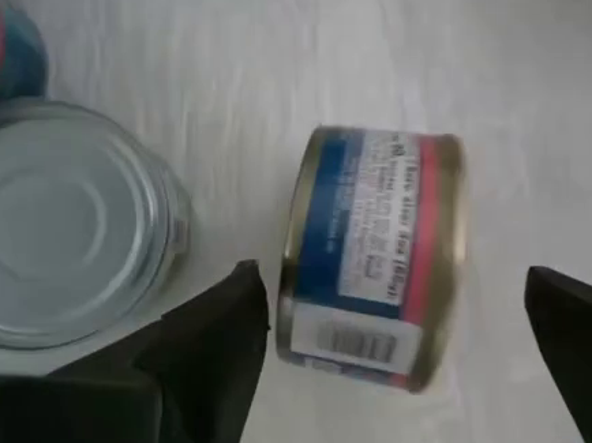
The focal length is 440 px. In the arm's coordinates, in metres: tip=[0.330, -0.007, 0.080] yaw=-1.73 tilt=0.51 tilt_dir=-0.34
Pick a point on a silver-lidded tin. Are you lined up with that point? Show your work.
Silver-lidded tin: pixel (374, 254)
Going straight down, the gripper lands at: (403, 280)
Gap right in the image ≈ -0.007 m
Gap up in the image ≈ 0.006 m
Image right, in the arm's axes = (cos(yaw), sin(yaw)) = (cos(-1.73), sin(-1.73)) = (-0.159, -0.987)
Image up, in the arm's axes = (-sin(yaw), cos(yaw)) = (0.987, -0.159)
Move = gap right × image right + gap up × image up = -0.007 × (-0.159, -0.987) + 0.006 × (0.987, -0.159) = (0.007, 0.006) m
Goal = tip + move = (0.330, -0.007) + (0.007, 0.006) = (0.337, -0.001) m
Length of the move = √(0.007² + 0.006²) = 0.009 m
Lined up (within 0.02 m)? 0.009 < 0.02, so yes
